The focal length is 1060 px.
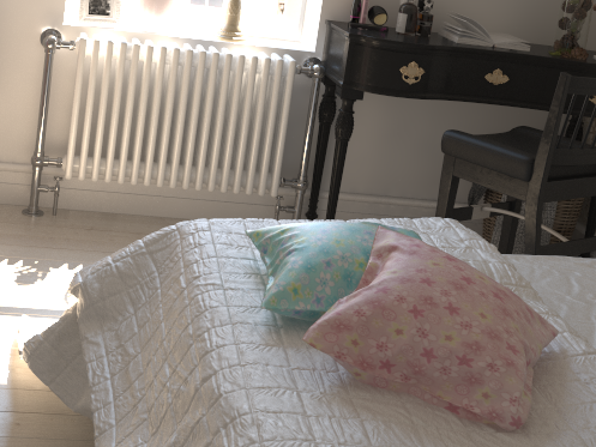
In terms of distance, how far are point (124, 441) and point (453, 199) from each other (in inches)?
71.9

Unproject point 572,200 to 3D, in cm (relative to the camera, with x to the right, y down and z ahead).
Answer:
(105, -9, 416)

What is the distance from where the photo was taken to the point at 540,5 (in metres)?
4.11

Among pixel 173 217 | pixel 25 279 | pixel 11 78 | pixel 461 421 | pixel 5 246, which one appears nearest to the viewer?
pixel 461 421

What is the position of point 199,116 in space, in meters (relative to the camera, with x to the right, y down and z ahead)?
(-0.37, -0.40, 3.94)

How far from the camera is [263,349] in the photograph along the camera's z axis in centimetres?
181

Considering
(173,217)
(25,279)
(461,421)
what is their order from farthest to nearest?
(173,217) > (25,279) > (461,421)

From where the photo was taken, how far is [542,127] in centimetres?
427

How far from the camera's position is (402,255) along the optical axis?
6.13 ft

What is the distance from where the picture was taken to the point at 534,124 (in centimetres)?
426

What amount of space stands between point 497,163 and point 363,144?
0.93 meters

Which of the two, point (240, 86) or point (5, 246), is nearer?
point (5, 246)

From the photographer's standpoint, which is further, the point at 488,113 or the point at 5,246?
the point at 488,113

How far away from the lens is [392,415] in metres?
1.64

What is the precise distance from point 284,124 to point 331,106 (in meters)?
0.22

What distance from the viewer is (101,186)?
396 cm

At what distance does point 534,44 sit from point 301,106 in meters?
0.93

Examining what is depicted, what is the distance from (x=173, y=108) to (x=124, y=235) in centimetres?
52

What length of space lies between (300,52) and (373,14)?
310 mm

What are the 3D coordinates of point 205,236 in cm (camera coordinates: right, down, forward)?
(-20, 3, 231)

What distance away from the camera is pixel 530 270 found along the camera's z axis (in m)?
2.51

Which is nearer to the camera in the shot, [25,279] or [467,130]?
[25,279]

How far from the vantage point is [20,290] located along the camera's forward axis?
3167 millimetres
